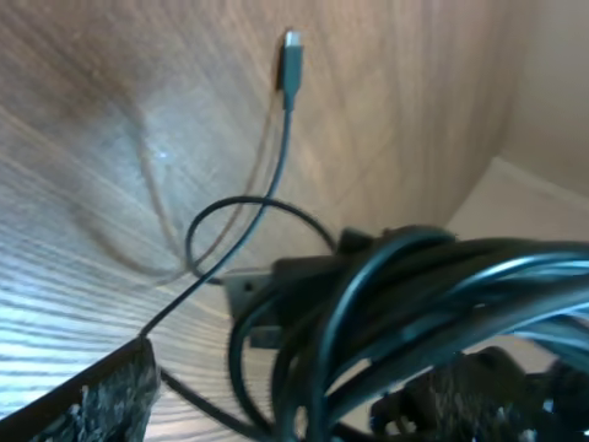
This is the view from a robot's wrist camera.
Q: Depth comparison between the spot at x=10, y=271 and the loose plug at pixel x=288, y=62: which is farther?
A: loose plug at pixel x=288, y=62
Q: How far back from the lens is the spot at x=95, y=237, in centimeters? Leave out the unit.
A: 18
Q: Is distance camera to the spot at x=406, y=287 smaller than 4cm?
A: no
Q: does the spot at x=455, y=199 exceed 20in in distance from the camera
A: yes
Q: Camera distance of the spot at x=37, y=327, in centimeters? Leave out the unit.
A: 18
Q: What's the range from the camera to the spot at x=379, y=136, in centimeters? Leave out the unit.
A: 35
